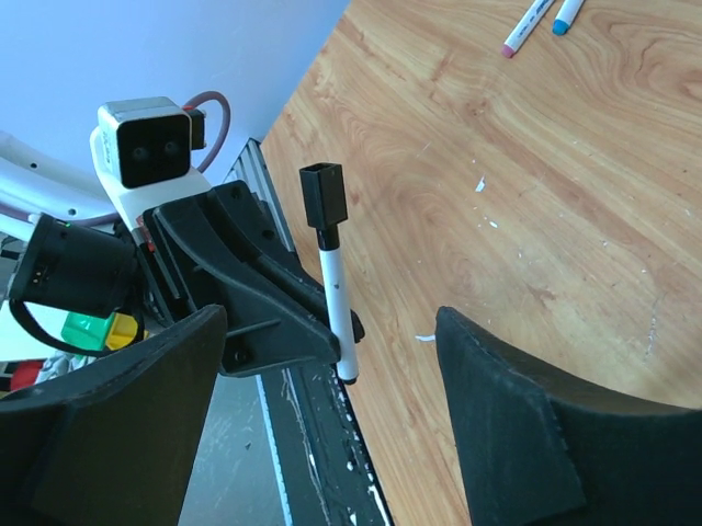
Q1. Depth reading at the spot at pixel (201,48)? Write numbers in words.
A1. Seventy centimetres

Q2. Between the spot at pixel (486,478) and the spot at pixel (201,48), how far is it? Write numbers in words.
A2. Seventy-seven centimetres

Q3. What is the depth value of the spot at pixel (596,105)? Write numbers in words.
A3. Thirty-one centimetres

